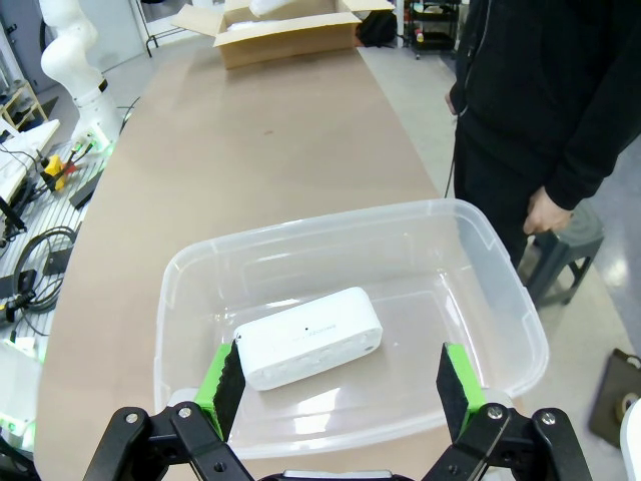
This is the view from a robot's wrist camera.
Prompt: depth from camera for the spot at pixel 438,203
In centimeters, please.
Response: Around 35.8 cm.

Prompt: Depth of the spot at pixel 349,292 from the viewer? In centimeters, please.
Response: Around 34.1 cm.

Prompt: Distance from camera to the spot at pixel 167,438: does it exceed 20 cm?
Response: No.

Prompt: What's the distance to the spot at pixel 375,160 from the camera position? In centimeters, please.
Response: Around 56.6 cm.

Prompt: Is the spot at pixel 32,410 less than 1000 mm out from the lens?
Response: Yes.

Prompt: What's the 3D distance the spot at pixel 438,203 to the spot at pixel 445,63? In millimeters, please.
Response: Around 2929 mm.

